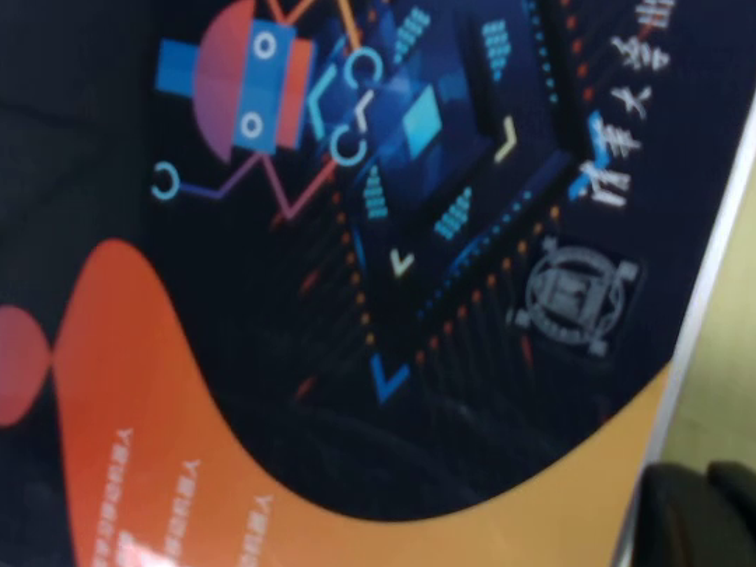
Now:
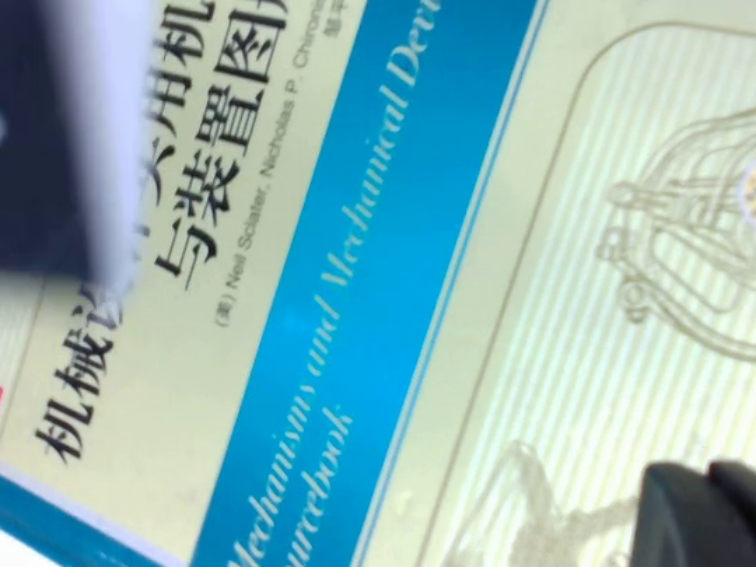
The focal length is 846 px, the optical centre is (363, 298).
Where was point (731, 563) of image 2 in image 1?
on the gripper
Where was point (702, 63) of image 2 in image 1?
out of view
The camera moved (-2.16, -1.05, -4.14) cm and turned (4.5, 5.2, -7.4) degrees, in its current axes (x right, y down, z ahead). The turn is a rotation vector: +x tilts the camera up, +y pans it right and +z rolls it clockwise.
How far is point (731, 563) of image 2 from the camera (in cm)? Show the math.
In image 1: it moves with the camera, so can't triangulate
Estimated depth ≈ 8.9 cm
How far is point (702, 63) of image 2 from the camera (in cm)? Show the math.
In image 1: out of view, so can't triangulate
Estimated depth ≈ 17.8 cm
